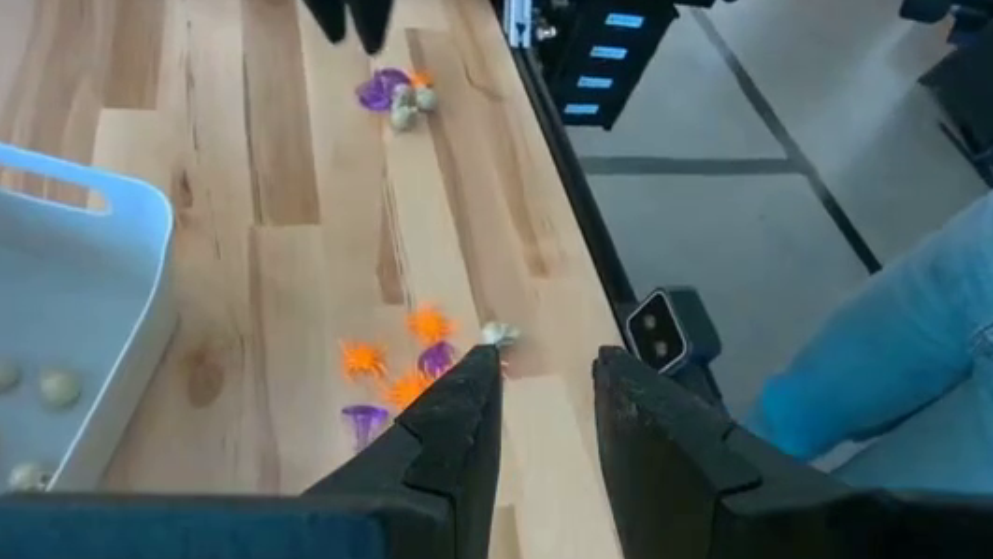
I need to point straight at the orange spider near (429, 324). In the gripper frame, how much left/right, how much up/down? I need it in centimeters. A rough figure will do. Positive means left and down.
[+5, +10]
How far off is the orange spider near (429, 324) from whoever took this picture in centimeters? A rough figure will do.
37
